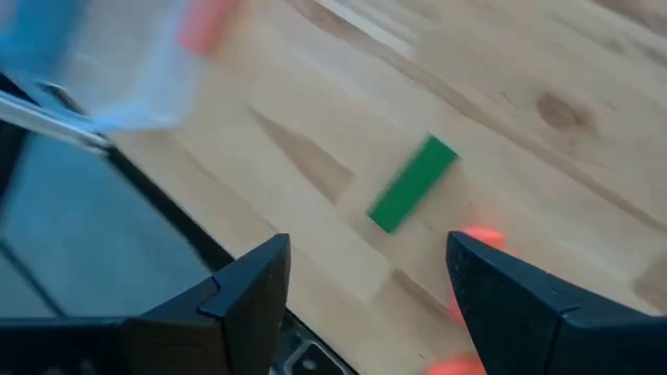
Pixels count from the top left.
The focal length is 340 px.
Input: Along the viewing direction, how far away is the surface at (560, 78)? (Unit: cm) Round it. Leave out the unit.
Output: 22
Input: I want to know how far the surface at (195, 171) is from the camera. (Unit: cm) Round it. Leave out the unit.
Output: 33
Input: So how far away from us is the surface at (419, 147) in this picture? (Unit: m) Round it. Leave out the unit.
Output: 0.25
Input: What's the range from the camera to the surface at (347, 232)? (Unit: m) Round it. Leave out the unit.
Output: 0.28
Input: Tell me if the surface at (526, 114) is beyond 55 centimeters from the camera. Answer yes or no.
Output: No
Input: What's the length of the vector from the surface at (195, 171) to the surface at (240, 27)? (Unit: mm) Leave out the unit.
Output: 140
